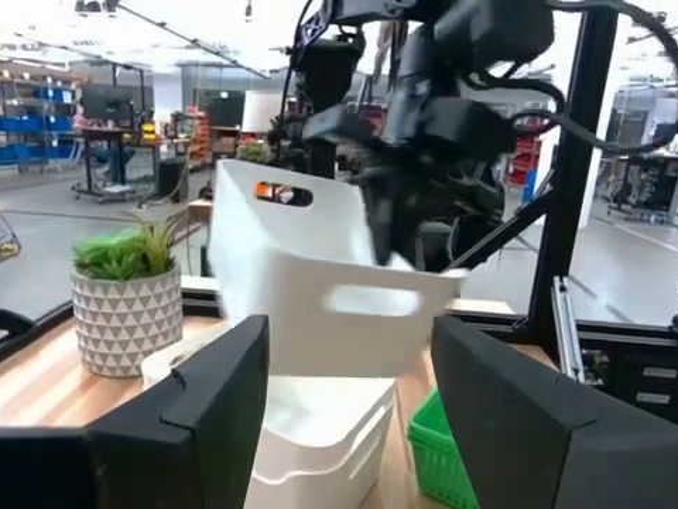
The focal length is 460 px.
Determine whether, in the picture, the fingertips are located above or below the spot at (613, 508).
above
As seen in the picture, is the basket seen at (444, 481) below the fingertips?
yes
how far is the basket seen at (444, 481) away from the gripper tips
approx. 333 mm
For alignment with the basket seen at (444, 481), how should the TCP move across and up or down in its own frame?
96 mm right, 250 mm down
